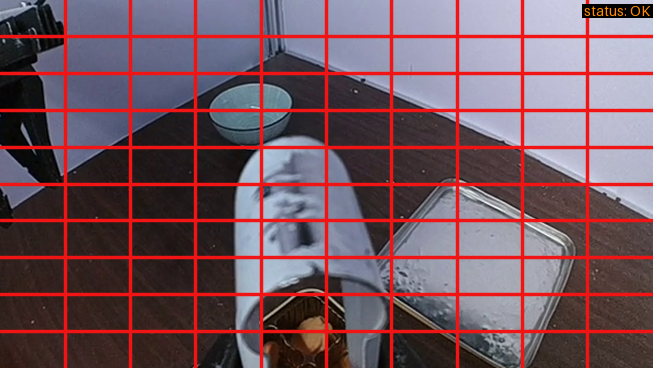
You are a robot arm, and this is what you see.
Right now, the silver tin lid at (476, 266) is 31.8 centimetres from the gripper tips.
